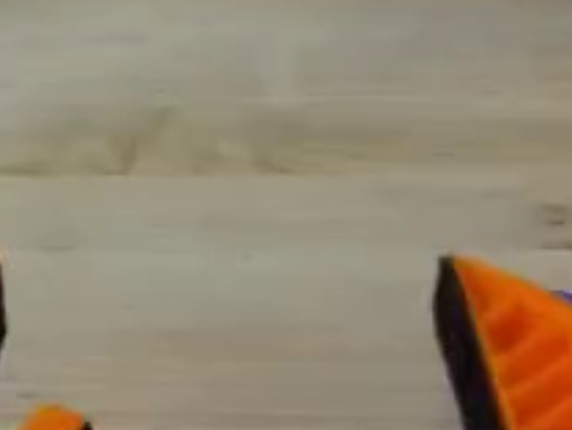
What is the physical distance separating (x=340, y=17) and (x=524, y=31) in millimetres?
100

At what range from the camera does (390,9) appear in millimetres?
574

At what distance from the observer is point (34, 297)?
1.565 ft

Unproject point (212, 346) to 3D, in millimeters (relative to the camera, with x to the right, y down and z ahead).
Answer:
(-35, 61, 462)

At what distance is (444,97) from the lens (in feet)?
1.766

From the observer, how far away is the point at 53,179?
51.6 cm

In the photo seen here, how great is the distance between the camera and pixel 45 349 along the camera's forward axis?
1.517 feet

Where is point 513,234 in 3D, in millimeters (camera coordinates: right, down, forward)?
(108, 9, 492)

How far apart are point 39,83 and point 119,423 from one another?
20.9 cm

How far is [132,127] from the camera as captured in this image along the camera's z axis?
1.748 feet

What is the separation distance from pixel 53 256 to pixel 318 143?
0.148 m

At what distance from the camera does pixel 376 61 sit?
55.4 centimetres

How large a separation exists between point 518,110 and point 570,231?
75 millimetres

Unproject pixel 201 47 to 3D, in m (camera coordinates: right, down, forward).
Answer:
(-0.048, -0.094, 0.562)

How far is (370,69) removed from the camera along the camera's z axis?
0.550 m

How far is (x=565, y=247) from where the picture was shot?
488 mm
